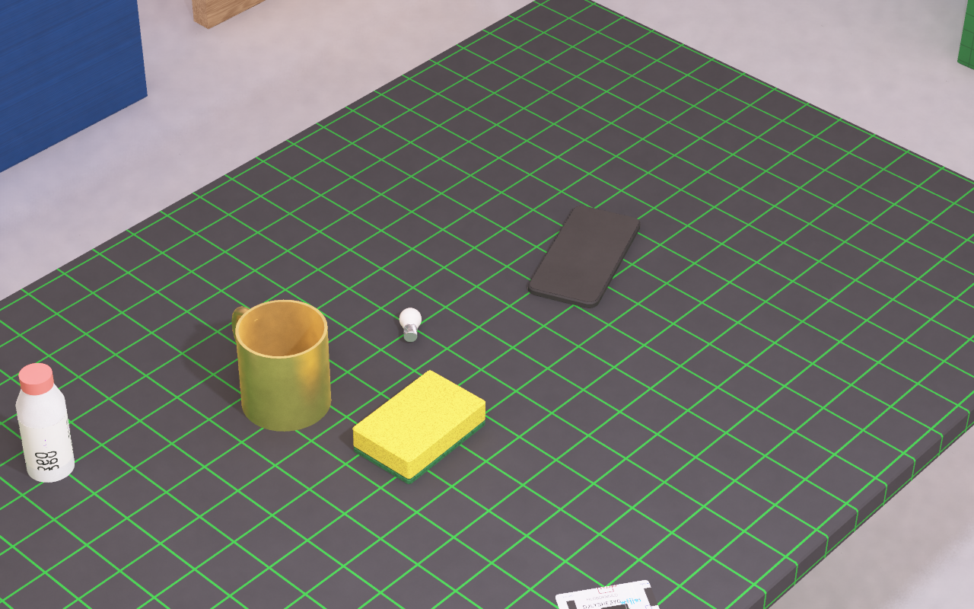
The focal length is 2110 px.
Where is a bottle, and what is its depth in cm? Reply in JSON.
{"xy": [43, 425], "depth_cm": 193.3}
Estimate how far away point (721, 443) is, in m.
2.03
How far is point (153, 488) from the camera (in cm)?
197.3
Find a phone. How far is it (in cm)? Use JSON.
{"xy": [584, 256], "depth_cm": 223.9}
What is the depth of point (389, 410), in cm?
201.3
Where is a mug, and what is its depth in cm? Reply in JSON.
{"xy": [282, 379], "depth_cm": 199.4}
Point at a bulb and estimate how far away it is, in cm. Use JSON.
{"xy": [410, 323], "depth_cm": 213.5}
